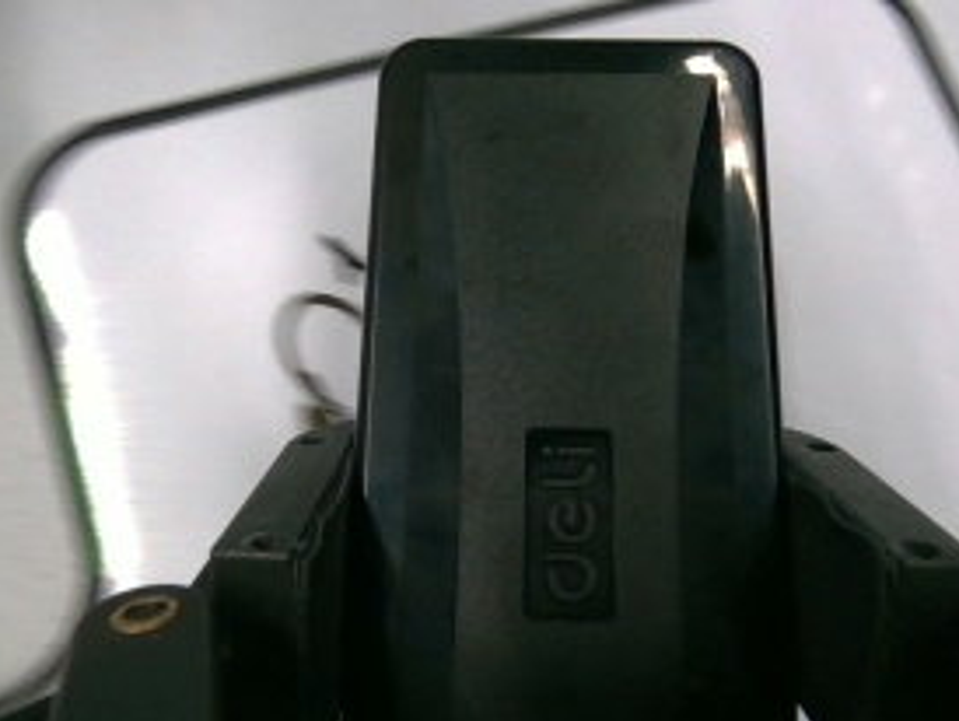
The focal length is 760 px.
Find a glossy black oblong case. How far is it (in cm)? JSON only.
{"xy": [568, 698], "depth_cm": 7.2}
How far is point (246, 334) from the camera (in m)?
0.118
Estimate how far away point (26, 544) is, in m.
0.111
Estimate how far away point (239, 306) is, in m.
0.119
